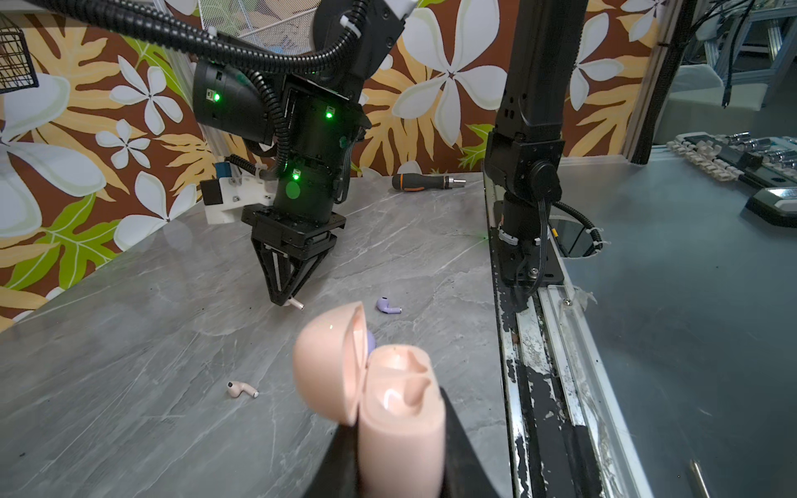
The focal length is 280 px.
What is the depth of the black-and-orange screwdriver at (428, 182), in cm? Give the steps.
Actual size: about 15.4 cm
Opposite edges: (392, 182), (465, 182)
Size in pixels = 465 - 392 = 73 px
Depth = focal length * actual size / size in pixels = 280 * 15.4 / 73 = 59.1 cm
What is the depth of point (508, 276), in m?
0.359
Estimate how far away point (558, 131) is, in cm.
30.3
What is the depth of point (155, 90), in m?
0.653
